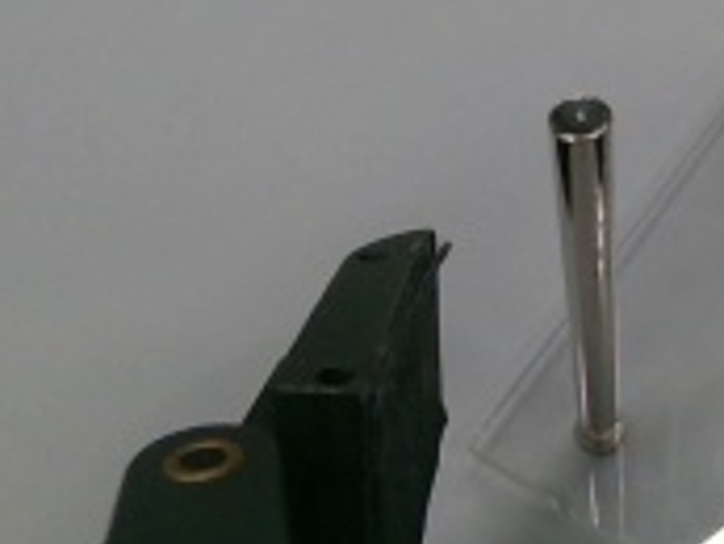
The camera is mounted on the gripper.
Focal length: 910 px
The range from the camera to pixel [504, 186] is seventeen centimetres.
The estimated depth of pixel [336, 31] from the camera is twenty-one centimetres.
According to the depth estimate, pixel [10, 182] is twenty centimetres from the camera.
